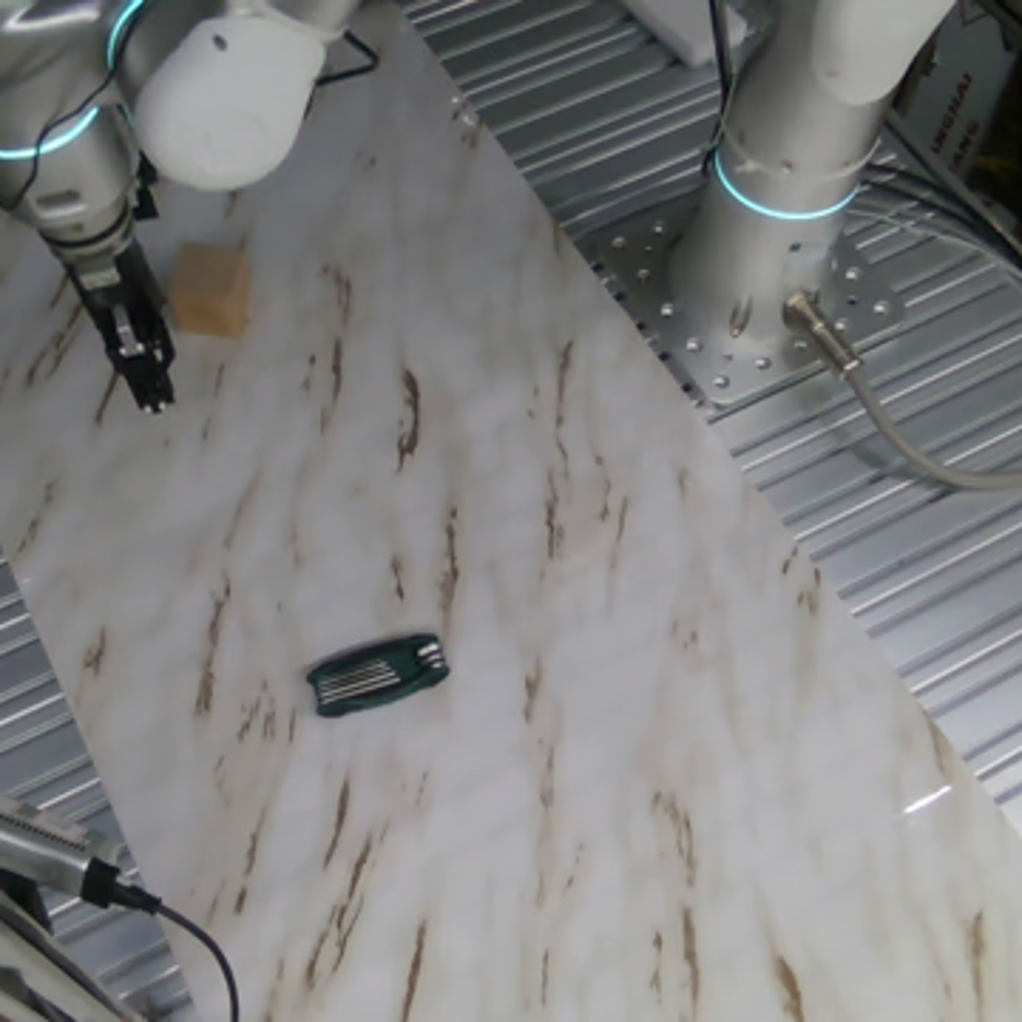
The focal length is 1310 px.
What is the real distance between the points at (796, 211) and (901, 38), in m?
0.180
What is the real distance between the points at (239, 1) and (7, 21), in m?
0.155
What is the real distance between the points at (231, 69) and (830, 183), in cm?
54.2
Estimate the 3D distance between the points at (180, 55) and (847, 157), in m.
0.559
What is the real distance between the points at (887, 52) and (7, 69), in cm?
60.3
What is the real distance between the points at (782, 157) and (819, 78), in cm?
8.6
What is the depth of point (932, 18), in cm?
93.2
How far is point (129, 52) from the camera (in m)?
0.755
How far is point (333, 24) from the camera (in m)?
0.732
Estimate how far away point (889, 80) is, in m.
0.980
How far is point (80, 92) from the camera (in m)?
0.847
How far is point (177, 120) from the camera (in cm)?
73.9
